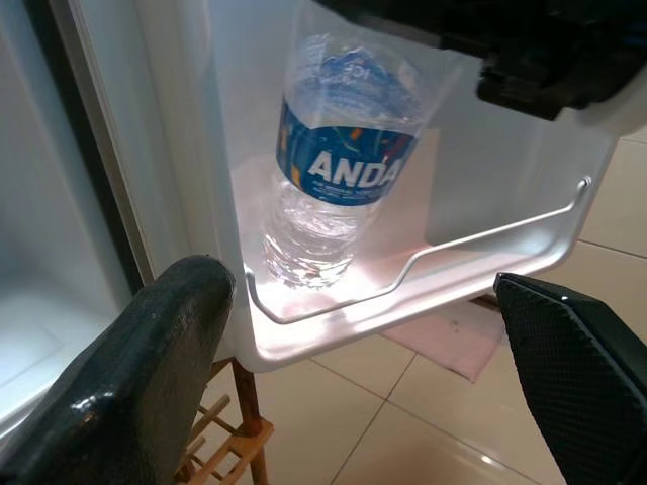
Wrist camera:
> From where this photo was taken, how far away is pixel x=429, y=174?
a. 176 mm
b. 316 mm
b.
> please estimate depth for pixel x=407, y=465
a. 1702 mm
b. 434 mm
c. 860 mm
c.
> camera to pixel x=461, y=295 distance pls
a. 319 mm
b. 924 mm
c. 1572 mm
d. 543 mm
a.
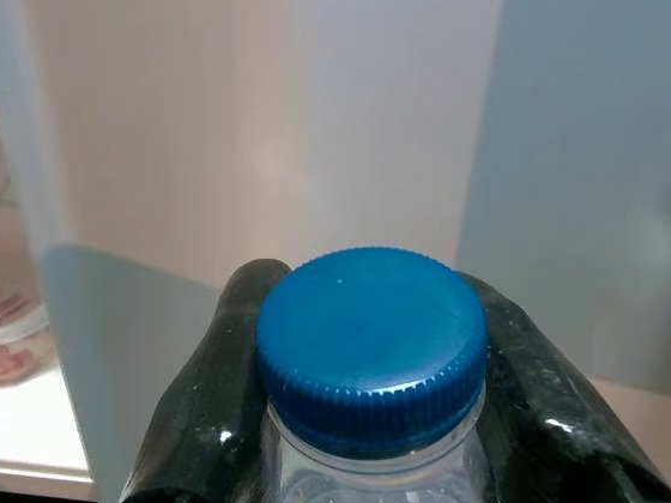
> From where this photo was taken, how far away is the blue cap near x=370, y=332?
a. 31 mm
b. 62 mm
b.
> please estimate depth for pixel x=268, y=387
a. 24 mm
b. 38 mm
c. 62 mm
c.
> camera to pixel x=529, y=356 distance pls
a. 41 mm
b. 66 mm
b.
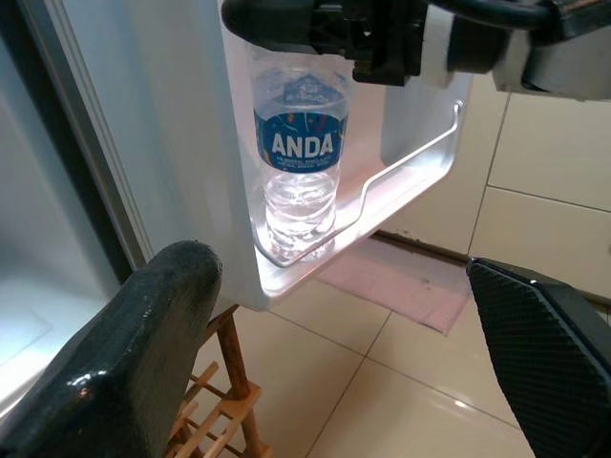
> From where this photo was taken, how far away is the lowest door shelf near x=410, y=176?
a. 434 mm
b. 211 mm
a.
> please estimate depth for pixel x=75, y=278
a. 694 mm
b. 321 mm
b.
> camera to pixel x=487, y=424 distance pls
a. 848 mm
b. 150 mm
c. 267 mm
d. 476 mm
a.
